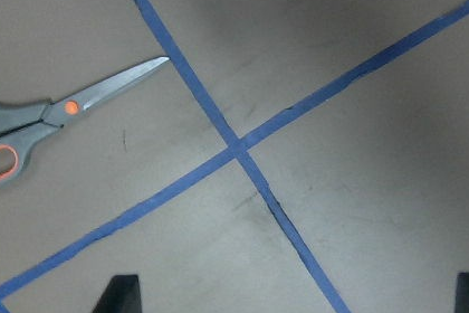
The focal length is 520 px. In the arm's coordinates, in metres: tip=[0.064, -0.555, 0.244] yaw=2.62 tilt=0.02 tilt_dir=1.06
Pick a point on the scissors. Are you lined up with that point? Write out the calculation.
Scissors: at (11, 130)
Spot straight below the gripper: (282, 130)
Error right in the picture ≈ -0.203 m
Error up in the picture ≈ 0.004 m
Picture right, in the arm's axes = (cos(yaw), sin(yaw)) = (cos(2.62), sin(2.62)) = (-0.867, 0.498)
Picture up, in the arm's axes = (-sin(yaw), cos(yaw)) = (-0.498, -0.867)
Move = error right * picture right + error up * picture up = -0.203 * (-0.867, 0.498) + 0.004 * (-0.498, -0.867) = (0.174, -0.105) m
Goal = tip + move = (0.064, -0.555) + (0.174, -0.105) = (0.238, -0.660) m
Length of the move = sqrt(0.174^2 + (-0.105)^2) = 0.203 m
Lined up (within 0.02 m)? 0.203 >= 0.02, so no
